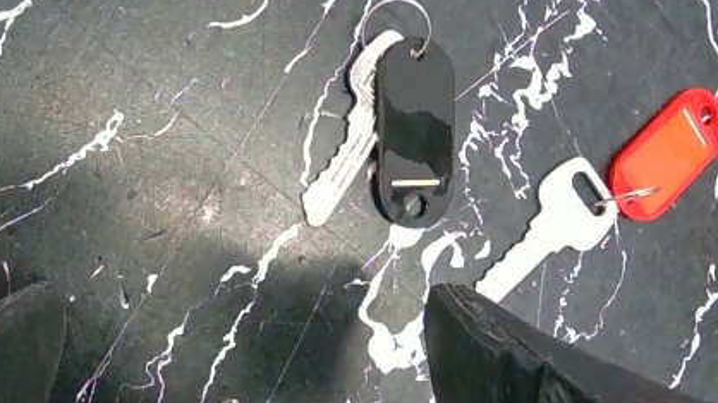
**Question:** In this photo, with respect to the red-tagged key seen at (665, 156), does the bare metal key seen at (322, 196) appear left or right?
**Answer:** Left.

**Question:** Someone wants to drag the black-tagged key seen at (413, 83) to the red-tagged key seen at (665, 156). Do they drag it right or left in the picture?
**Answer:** Right.

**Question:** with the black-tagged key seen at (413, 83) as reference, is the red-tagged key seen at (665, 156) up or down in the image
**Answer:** Down.

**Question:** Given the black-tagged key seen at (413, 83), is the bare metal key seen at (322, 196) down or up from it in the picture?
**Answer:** Down.

